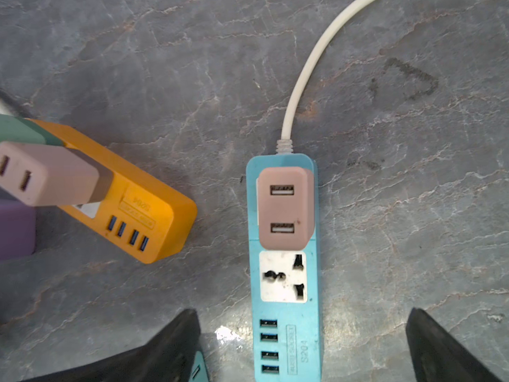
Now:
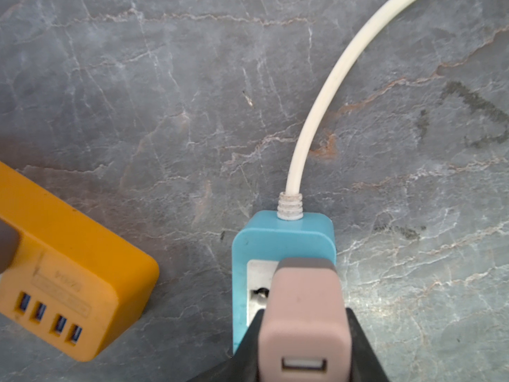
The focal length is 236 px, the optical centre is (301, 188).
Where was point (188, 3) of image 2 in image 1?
[218, 29]
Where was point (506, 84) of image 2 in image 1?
[427, 56]
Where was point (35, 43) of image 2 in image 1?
[123, 63]
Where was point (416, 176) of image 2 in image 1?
[373, 124]
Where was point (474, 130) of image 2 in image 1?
[410, 88]
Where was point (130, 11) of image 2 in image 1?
[182, 38]
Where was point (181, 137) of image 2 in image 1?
[213, 113]
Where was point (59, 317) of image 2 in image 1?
[134, 231]
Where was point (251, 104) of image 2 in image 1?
[259, 86]
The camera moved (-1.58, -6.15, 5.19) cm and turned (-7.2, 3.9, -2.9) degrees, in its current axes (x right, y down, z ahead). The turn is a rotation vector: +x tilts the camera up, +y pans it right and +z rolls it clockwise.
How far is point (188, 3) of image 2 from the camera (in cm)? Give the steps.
Match in image 1: (218, 29)
Lens distortion: small, but non-square pixels can throw off triangulation
Depth by eye: about 12.6 cm
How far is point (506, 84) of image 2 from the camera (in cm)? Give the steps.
Match in image 1: (427, 56)
Lens distortion: small, but non-square pixels can throw off triangulation
Depth by eye: about 12.0 cm
